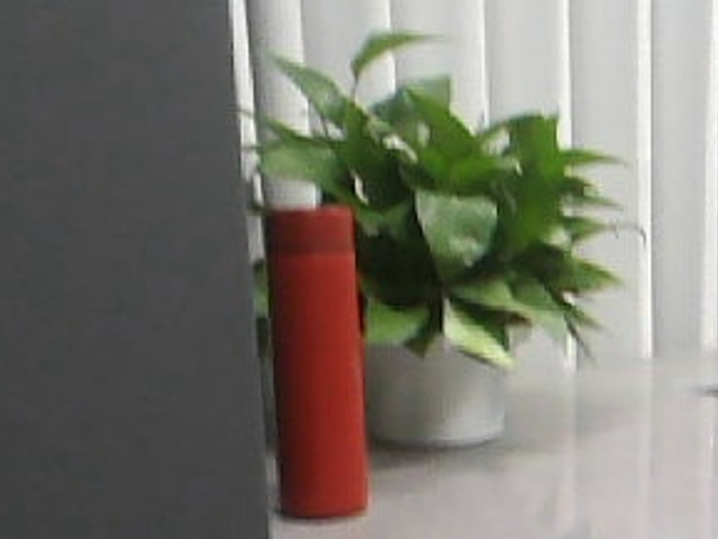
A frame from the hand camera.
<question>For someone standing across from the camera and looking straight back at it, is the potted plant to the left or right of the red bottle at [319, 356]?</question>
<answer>left</answer>
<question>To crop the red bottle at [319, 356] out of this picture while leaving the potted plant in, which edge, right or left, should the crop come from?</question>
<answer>left</answer>
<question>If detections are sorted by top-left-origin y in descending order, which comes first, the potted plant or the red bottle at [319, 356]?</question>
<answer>the red bottle</answer>
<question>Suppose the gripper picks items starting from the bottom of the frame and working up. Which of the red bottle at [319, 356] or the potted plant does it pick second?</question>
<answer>the potted plant</answer>
